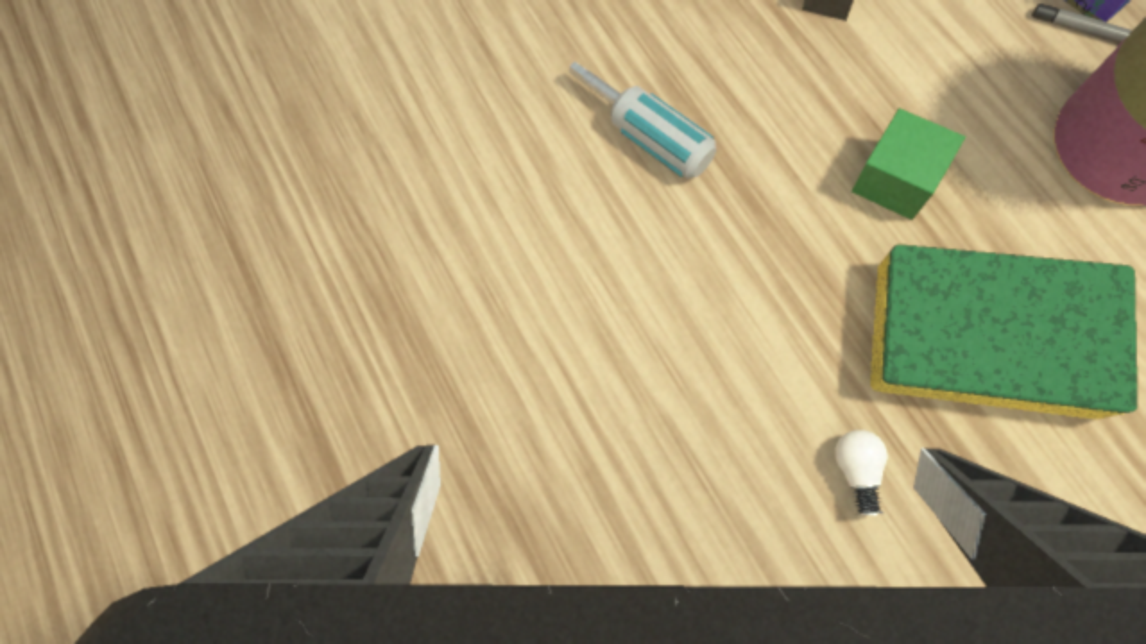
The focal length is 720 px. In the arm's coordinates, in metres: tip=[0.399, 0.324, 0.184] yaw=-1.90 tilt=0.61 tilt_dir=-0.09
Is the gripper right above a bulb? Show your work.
Bulb: pixel (862, 467)
Where the gripper would land if lowered straight down: (682, 488)
Error right in the image ≈ 0.074 m
Error up in the image ≈ 0.008 m
Image right, in the arm's axes = (cos(yaw), sin(yaw)) = (cos(-1.90), sin(-1.90)) = (-0.323, -0.946)
Image up, in the arm's axes = (-sin(yaw), cos(yaw)) = (0.946, -0.323)
Move = error right × image right + error up × image up = 0.074 × (-0.323, -0.946) + 0.008 × (0.946, -0.323) = (-0.016, -0.073) m
New position = tip + move = (0.399, 0.324) + (-0.016, -0.073) = (0.383, 0.251) m
Length of the move = √((-0.016)² + (-0.073)²) = 0.075 m
Lined up (within 0.02 m)? 0.075 ≥ 0.02, so no
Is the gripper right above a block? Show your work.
Block: pixel (908, 163)
Where the gripper would land if lowered straight down: (682, 488)
Error right in the image ≈ 0.104 m
Error up in the image ≈ 0.139 m
Image right, in the arm's axes = (cos(yaw), sin(yaw)) = (cos(-1.90), sin(-1.90)) = (-0.323, -0.946)
Image up, in the arm's axes = (-sin(yaw), cos(yaw)) = (0.946, -0.323)
Move = error right × image right + error up × image up = 0.104 × (-0.323, -0.946) + 0.139 × (0.946, -0.323) = (0.098, -0.143) m
New position = tip + move = (0.399, 0.324) + (0.098, -0.143) = (0.497, 0.181) m
Length of the move = √(0.098² + (-0.143)²) = 0.173 m
Lined up (within 0.02 m)? 0.173 ≥ 0.02, so no
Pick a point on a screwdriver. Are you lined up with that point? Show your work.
Screwdriver: pixel (654, 126)
Where the gripper would land if lowered straight down: (682, 488)
Error right in the image ≈ -0.008 m
Error up in the image ≈ 0.172 m
Image right, in the arm's axes = (cos(yaw), sin(yaw)) = (cos(-1.90), sin(-1.90)) = (-0.323, -0.946)
Image up, in the arm's axes = (-sin(yaw), cos(yaw)) = (0.946, -0.323)
Move = error right × image right + error up × image up = -0.008 × (-0.323, -0.946) + 0.172 × (0.946, -0.323) = (0.165, -0.048) m
New position = tip + move = (0.399, 0.324) + (0.165, -0.048) = (0.564, 0.276) m
Length of the move = √(0.165² + (-0.048)²) = 0.172 m
Lined up (within 0.02 m)? 0.172 ≥ 0.02, so no
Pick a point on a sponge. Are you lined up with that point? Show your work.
Sponge: pixel (1007, 331)
Where the gripper would land if lowered straight down: (682, 488)
Error right in the image ≈ 0.135 m
Error up in the image ≈ 0.063 m
Image right, in the arm's axes = (cos(yaw), sin(yaw)) = (cos(-1.90), sin(-1.90)) = (-0.323, -0.946)
Image up, in the arm's axes = (-sin(yaw), cos(yaw)) = (0.946, -0.323)
Move = error right × image right + error up × image up = 0.135 × (-0.323, -0.946) + 0.063 × (0.946, -0.323) = (0.016, -0.148) m
New position = tip + move = (0.399, 0.324) + (0.016, -0.148) = (0.415, 0.176) m
Length of the move = √(0.016² + (-0.148)²) = 0.149 m
Lined up (within 0.02 m)? 0.149 ≥ 0.02, so no
